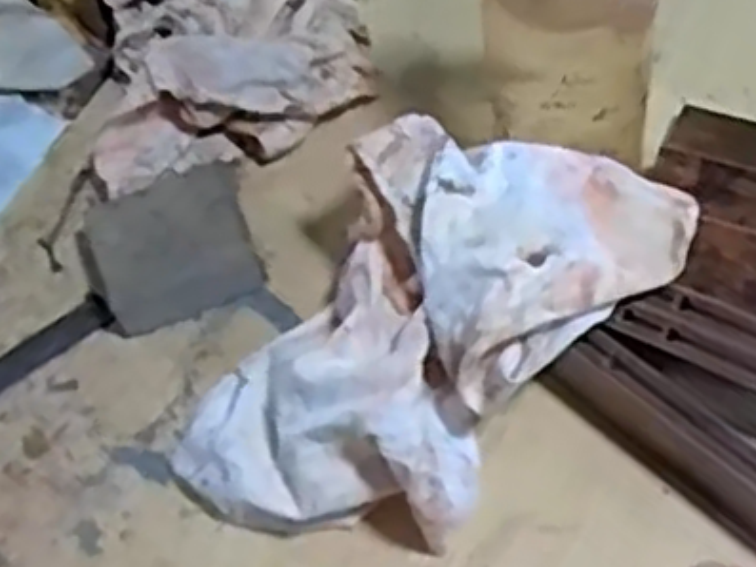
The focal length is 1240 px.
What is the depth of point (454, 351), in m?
0.476
